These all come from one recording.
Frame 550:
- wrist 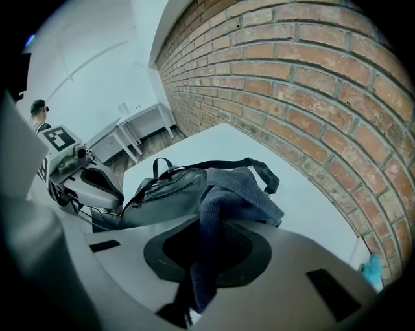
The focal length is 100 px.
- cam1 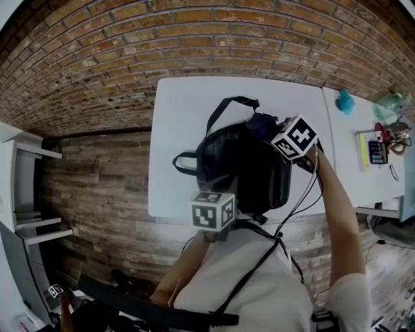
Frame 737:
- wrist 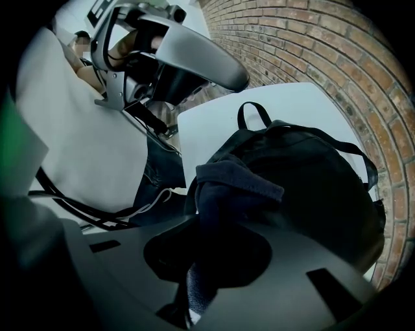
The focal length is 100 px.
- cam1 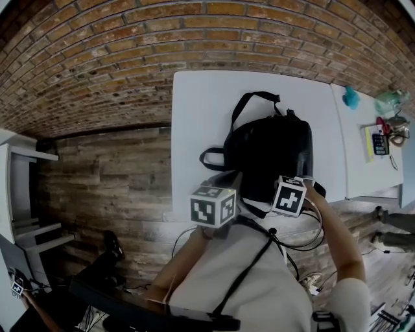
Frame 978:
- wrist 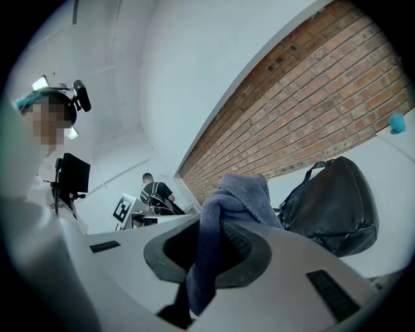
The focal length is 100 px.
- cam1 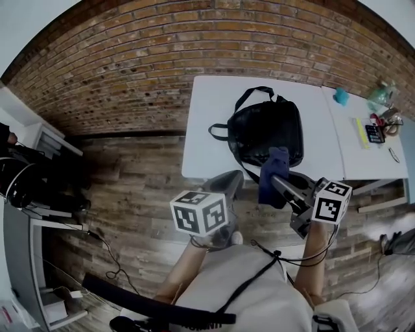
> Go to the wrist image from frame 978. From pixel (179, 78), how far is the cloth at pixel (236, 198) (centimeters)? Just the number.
106.2
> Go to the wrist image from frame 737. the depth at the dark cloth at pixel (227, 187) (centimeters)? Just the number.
10.1
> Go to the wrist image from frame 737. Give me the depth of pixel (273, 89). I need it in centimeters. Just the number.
26.1
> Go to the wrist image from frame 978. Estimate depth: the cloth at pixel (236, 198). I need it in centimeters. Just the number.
10.0
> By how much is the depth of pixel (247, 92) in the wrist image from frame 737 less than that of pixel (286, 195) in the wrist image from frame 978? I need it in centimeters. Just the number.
14.7
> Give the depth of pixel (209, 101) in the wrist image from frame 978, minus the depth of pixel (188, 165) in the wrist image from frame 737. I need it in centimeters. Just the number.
36.6
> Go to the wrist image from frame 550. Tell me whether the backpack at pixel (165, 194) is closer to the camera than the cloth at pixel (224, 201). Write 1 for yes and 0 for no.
0
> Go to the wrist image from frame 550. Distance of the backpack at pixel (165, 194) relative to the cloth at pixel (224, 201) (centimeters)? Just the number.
18.2
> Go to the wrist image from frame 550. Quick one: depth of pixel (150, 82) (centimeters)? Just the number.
137.9
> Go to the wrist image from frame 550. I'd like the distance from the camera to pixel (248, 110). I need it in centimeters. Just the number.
35.7
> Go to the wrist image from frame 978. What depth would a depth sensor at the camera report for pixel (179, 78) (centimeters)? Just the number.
68.6
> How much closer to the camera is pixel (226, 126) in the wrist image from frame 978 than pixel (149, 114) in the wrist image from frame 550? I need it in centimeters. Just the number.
102.6
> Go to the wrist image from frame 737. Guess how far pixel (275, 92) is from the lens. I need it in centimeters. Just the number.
25.6
